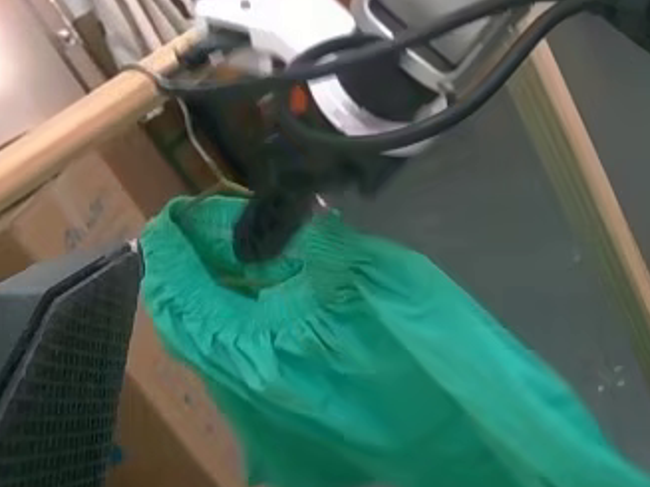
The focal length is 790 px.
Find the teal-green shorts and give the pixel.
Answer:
[386,390]

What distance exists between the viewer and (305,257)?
13.90 inches

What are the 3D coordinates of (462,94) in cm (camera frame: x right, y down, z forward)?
(5.2, -5.7, 29.4)

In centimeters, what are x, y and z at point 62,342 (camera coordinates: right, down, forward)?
(-2.6, 1.0, 8.0)

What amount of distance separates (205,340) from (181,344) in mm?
12

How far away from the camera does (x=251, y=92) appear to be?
30.3 centimetres

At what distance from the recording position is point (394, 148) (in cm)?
29.0

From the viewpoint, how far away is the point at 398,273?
34.4 centimetres

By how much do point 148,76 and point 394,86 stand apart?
110mm

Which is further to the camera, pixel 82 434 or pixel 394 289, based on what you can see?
pixel 394 289

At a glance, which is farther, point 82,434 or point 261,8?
point 261,8

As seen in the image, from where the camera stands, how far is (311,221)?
0.342 meters

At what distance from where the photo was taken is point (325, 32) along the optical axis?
0.309 m

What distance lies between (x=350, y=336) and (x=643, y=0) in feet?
0.597

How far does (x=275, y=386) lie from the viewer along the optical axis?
1.113 feet

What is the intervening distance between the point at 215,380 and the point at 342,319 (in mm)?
61

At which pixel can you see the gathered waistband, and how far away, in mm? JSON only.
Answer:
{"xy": [285, 299], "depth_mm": 352}

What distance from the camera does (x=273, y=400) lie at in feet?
1.115
